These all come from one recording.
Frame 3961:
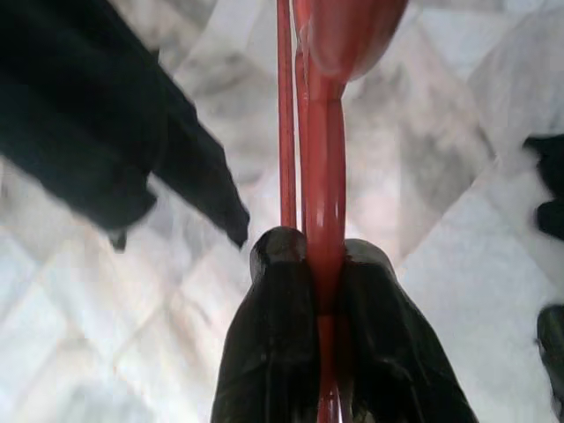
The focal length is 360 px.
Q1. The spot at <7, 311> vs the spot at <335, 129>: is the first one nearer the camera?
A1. No.

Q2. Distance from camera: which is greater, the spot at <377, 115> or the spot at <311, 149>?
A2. When the spot at <377, 115> and the spot at <311, 149> are compared by camera distance, the farther is the spot at <377, 115>.

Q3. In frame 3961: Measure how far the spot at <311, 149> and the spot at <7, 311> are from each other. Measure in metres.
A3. A string stretched from the spot at <311, 149> to the spot at <7, 311> would measure 0.960 m.

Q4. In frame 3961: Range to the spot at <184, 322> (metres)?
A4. Measured from the camera, the spot at <184, 322> is 0.687 m away.

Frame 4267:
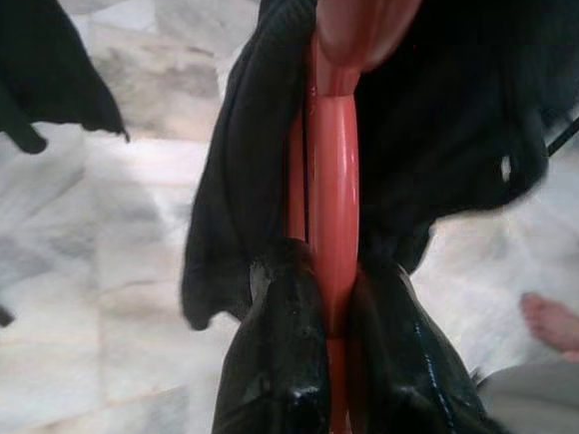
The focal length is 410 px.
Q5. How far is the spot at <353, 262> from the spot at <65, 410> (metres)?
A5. Going straight from the spot at <353, 262> to the spot at <65, 410> covers 0.753 m.

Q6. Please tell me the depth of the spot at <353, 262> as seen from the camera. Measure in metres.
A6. The spot at <353, 262> lies at roughly 0.079 m from the camera.

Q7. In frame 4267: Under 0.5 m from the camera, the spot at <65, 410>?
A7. No.

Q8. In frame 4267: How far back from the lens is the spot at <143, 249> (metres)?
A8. The range from the camera to the spot at <143, 249> is 0.796 m.

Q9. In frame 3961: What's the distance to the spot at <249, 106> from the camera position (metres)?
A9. The estimated depth of the spot at <249, 106> from the camera is 0.765 m.

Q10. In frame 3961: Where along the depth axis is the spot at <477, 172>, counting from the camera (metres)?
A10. From the lens, the spot at <477, 172> is about 0.635 m away.

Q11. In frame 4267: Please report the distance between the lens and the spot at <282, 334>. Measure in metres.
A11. In camera coordinates, the spot at <282, 334> has a depth of 0.064 m.

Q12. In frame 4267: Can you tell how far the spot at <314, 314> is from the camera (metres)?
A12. The camera sees the spot at <314, 314> at a depth of 0.069 m.

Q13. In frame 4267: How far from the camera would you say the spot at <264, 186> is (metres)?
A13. The photo places the spot at <264, 186> at a depth of 0.130 m.

